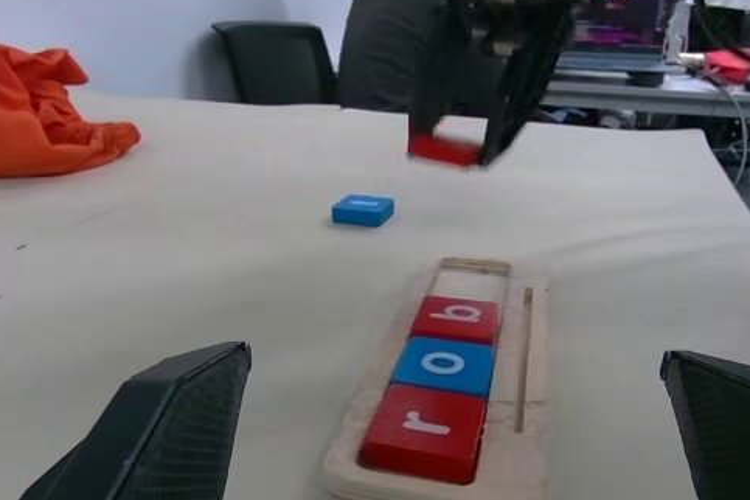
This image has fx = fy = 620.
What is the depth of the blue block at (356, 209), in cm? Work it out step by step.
Real size ≈ 3.4 cm
Edges: (333, 207), (393, 213)
Size in pixels = √((393 - 333)² + (213 - 207)²) = 60 px
Depth = focal length · real size / size in pixels = 620 · 3.4 / 60 = 35.1 cm
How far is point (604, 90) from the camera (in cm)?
121.7
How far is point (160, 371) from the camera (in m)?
0.08
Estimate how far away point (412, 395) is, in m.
0.19
